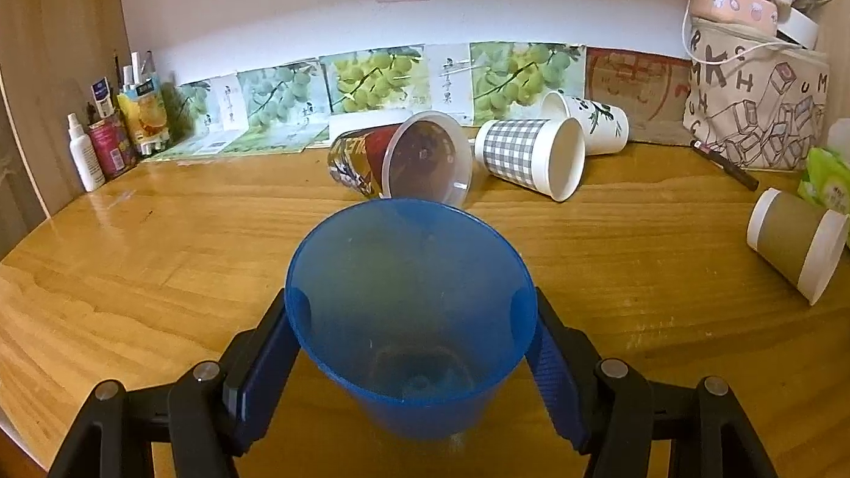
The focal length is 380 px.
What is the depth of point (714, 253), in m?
0.219
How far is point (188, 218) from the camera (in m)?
0.347
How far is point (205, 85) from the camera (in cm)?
55.6
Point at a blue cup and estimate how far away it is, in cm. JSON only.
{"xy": [407, 299], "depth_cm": 13.9}
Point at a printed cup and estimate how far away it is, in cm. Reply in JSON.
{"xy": [539, 156], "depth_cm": 28.1}
